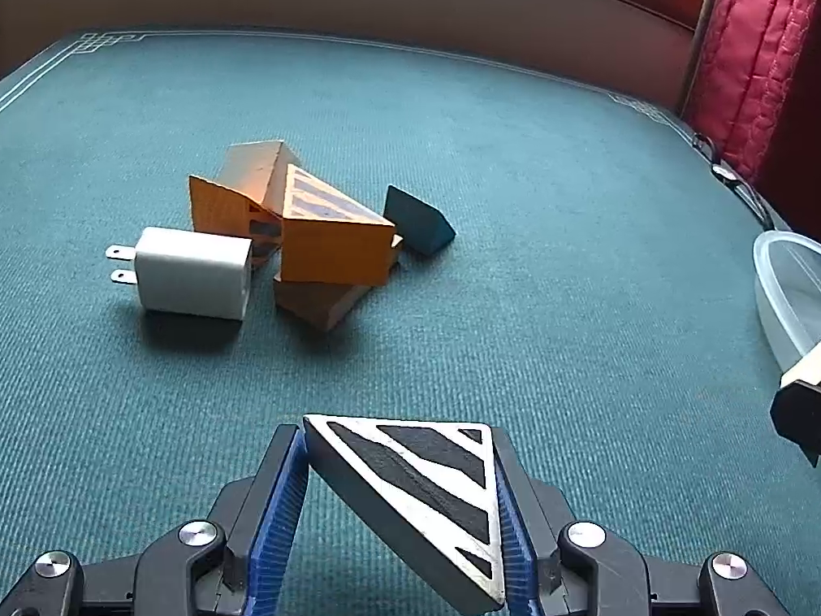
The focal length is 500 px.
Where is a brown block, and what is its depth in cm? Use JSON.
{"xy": [339, 243], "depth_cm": 18.1}
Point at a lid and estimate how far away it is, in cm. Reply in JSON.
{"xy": [814, 294], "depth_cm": 30.5}
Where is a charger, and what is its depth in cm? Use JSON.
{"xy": [182, 272], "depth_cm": 17.0}
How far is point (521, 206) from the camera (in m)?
0.294
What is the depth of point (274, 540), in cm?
8.4
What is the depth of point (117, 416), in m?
0.150
